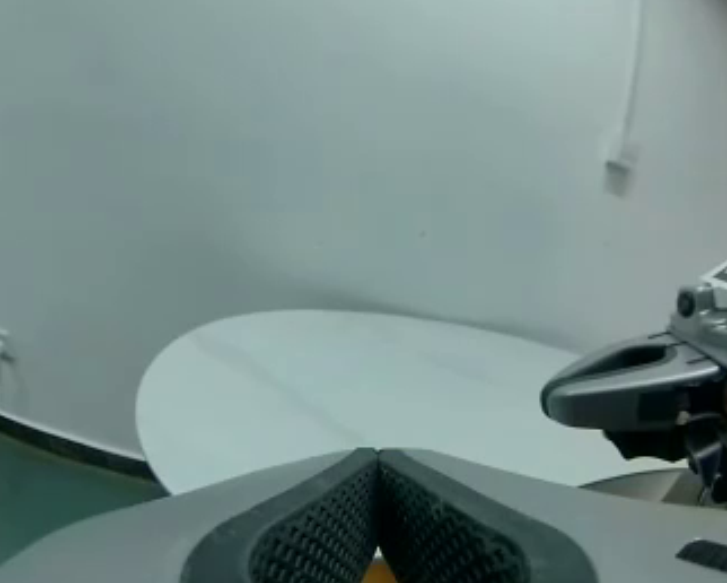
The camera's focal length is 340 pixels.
Compute the depth of the surface at [330, 222] in camera coordinates. -> 31.5 in
Is the surface at [299, 118] further away from the camera than the surface at [617, 233]? Yes or no? -> No
How far from the camera would you say the surface at [186, 195] is? -> 29.5 in
how about the surface at [220, 260], is it farther than 10 in from the camera
Yes or no? -> Yes
Does the gap between the lens and the surface at [556, 364] exceed 80 in? Yes or no? -> No
Give the depth of the surface at [80, 315] relative to the camera. -> 31.7 in
